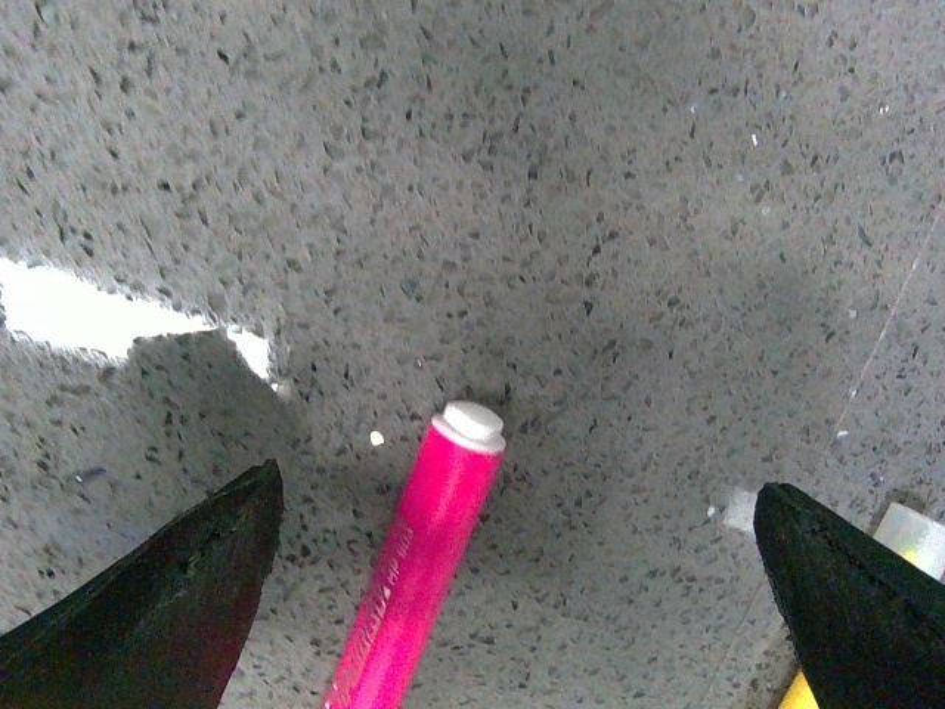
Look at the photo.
> The pink pen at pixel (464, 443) within 2.5cm of the fingers' ends?
[A] Yes
[B] No
A
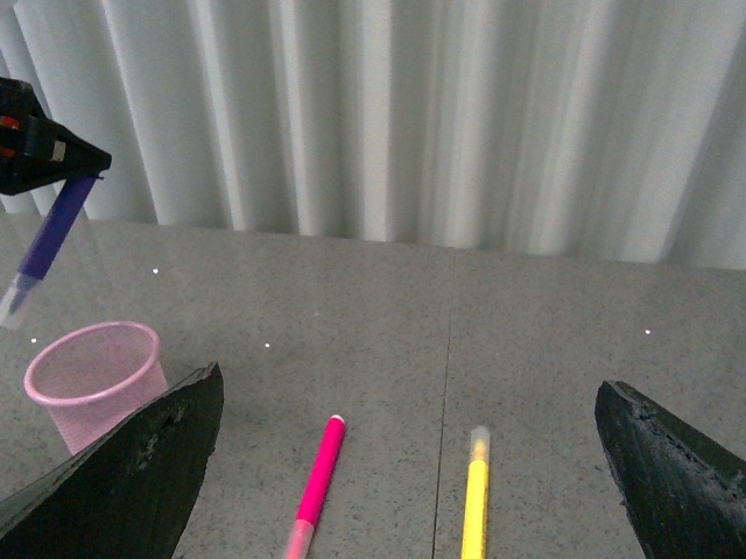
> The cup within 80cm of the fingers' ends?
[A] Yes
[B] No
A
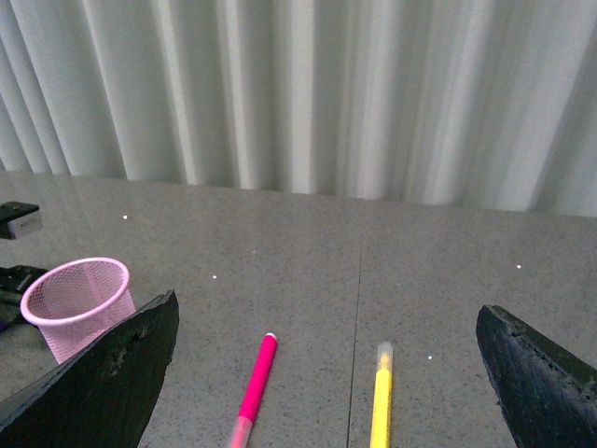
> The pink pen within 12cm of the fingers' ends?
[A] No
[B] Yes
A
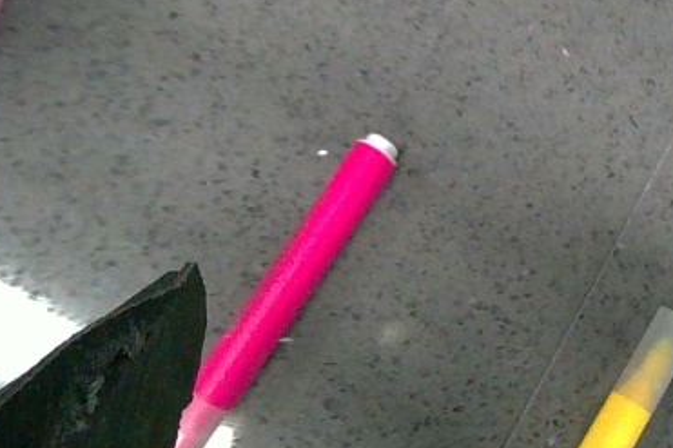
> The pink pen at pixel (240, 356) within 6cm of the fingers' ends?
[A] Yes
[B] No
B
